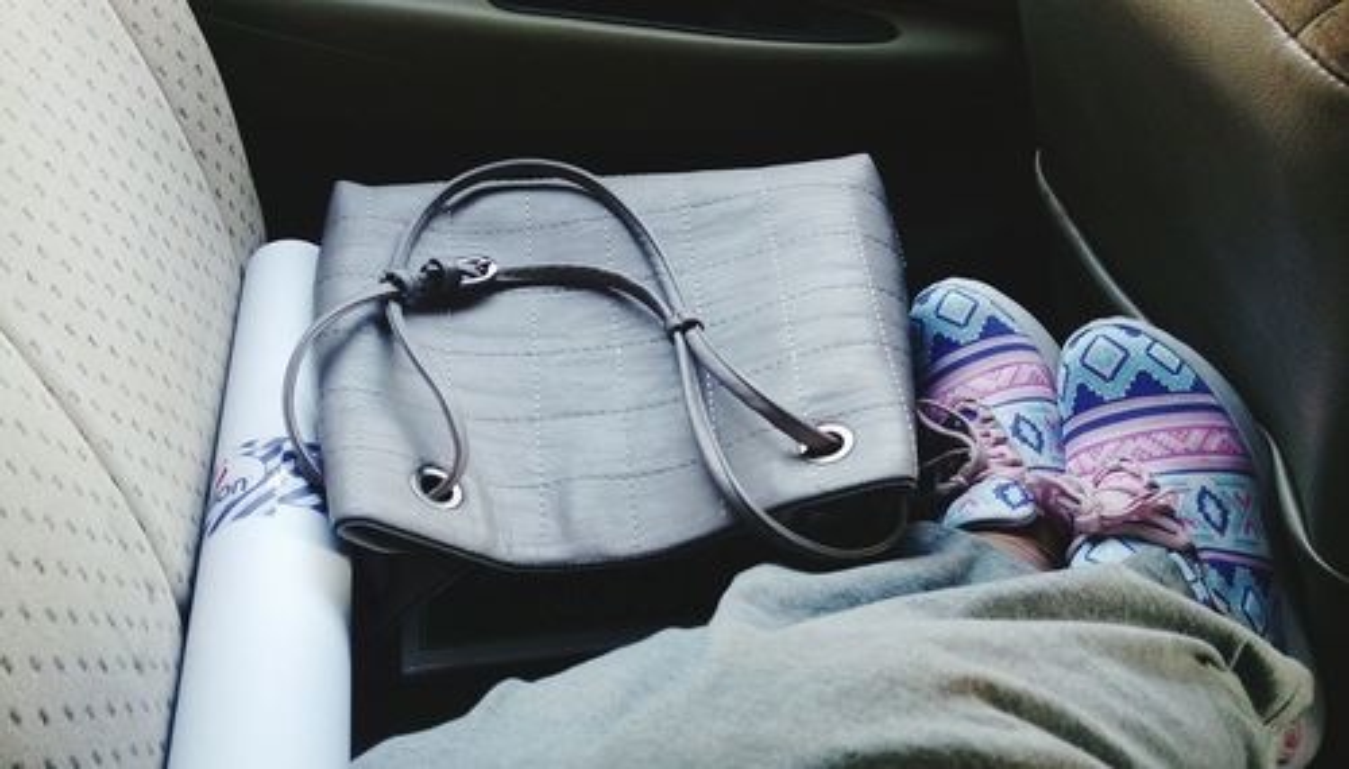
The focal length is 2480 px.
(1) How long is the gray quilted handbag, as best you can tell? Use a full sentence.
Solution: The span of the gray quilted handbag along its longest direction is 0.32 m.
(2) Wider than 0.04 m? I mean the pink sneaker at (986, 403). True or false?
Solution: True
